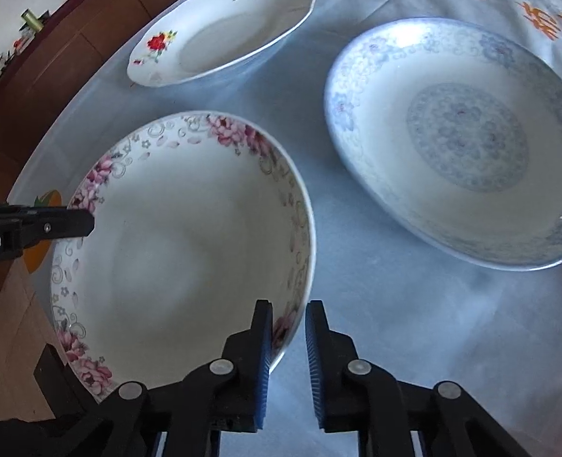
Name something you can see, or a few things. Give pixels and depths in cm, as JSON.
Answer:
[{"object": "red-flowered plate", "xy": [224, 34], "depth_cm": 23.7}, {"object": "blue-patterned plate", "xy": [466, 140], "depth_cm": 14.5}]

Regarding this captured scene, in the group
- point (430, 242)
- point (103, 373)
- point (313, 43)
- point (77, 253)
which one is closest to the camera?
point (430, 242)

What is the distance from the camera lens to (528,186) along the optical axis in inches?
4.92

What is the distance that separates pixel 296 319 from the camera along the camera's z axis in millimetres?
113

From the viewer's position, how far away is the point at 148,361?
144 mm

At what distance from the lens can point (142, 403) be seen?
6.1cm

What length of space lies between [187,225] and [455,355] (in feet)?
0.53

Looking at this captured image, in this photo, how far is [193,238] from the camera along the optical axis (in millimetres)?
166

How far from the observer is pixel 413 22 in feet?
0.50

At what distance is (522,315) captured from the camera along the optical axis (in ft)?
0.36

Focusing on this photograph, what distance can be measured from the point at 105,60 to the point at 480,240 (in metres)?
1.98

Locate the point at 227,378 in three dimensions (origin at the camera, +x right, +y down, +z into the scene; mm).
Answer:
(-15, 41, 73)

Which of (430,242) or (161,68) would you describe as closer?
(430,242)

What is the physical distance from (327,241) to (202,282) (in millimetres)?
71

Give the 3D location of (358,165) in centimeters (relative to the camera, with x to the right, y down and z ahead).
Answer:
(3.6, -2.9, 13.1)

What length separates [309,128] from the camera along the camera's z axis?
0.18 metres

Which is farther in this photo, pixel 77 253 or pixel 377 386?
pixel 77 253

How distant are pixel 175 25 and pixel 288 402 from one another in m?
0.34
